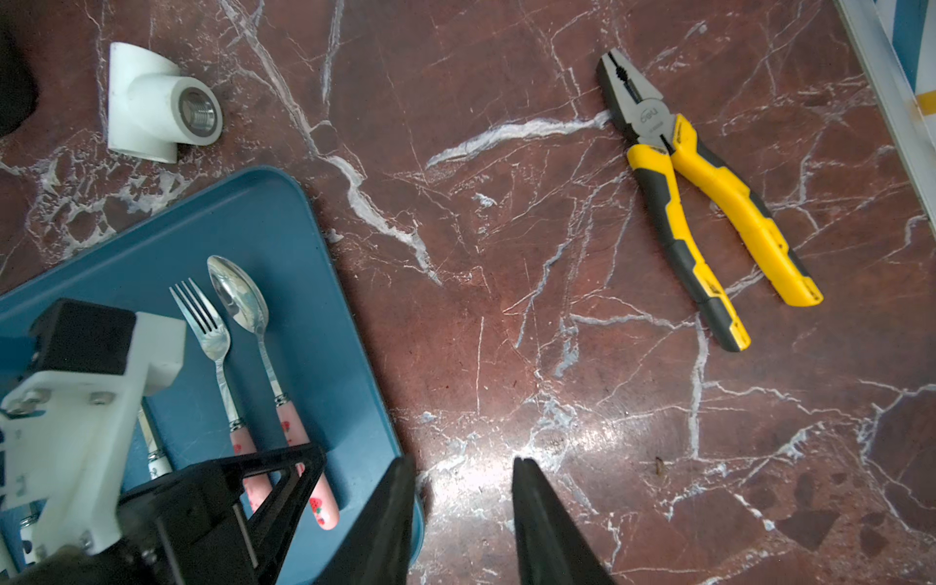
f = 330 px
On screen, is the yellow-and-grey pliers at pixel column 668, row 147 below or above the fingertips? Above.
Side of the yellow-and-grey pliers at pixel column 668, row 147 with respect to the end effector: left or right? Right.
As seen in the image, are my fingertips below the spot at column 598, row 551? No.
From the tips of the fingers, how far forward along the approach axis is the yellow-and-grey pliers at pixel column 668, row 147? 14.0 cm.
